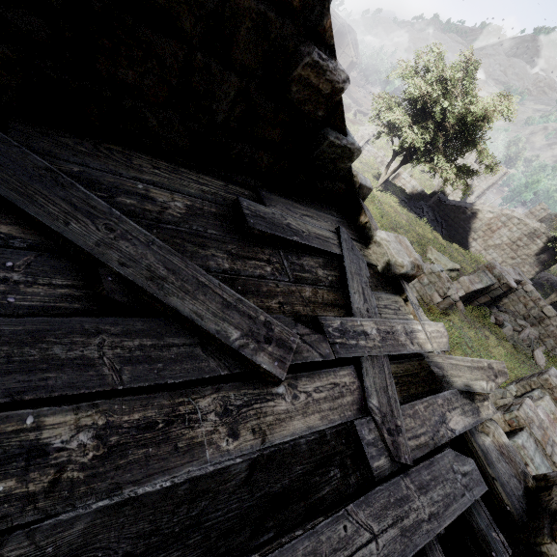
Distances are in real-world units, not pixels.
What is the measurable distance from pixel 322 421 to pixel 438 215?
30540 millimetres

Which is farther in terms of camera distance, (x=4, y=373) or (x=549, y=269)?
(x=549, y=269)

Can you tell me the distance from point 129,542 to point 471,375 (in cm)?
352

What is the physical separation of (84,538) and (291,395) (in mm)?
1194

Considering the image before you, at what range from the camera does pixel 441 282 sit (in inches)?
494

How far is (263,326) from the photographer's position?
1.94 m

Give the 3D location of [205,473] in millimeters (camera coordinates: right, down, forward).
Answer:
(-345, 917, 1418)

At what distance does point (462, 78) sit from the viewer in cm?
2164

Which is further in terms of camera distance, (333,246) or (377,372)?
(333,246)

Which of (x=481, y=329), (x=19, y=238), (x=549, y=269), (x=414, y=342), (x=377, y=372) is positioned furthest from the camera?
(x=549, y=269)

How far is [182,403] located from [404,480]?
1.63 m

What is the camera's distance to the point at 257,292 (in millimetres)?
2375

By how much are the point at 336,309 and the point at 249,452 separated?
1596mm

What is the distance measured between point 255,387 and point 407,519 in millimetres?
1278

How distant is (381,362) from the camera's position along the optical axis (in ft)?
8.83

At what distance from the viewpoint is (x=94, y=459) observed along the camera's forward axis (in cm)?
120

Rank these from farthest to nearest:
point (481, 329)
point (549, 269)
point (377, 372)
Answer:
point (549, 269) → point (481, 329) → point (377, 372)

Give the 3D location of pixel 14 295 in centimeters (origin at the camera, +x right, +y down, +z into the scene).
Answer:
(-121, 8, 139)

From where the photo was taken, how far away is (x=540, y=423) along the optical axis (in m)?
7.20

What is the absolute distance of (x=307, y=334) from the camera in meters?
2.24

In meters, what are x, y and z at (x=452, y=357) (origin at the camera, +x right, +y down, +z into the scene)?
(1.92, 0.88, 3.45)

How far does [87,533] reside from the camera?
1.07m

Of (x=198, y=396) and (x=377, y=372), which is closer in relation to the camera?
(x=198, y=396)
